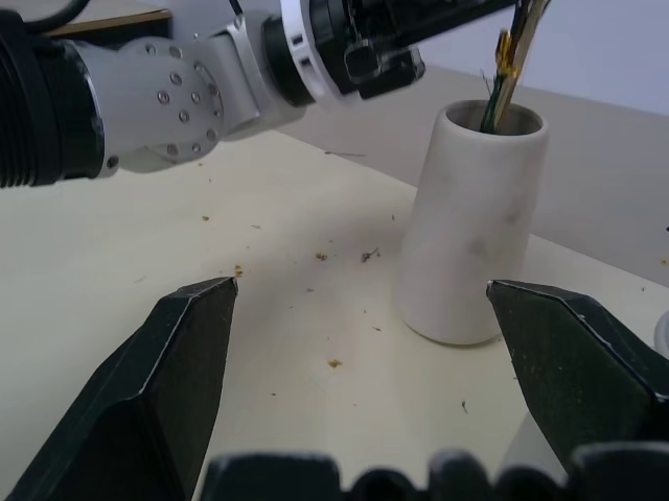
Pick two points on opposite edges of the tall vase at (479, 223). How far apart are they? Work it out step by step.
True size ≈ 6.7 cm
Endpoints: (414, 207), (528, 236)
Size in pixels = √((528 − 414)² + (236 − 207)²) = 118 px
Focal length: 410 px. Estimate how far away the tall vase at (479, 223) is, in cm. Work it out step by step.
Distance = focal length × true size / size in pixels = 410 × 6.7 / 118 = 23.3 cm
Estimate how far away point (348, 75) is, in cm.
20.2
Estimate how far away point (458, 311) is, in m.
0.248
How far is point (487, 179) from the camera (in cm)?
20.1
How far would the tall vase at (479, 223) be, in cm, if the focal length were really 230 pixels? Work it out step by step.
Distance = focal length × true size / size in pixels = 230 × 6.7 / 118 = 13.1 cm
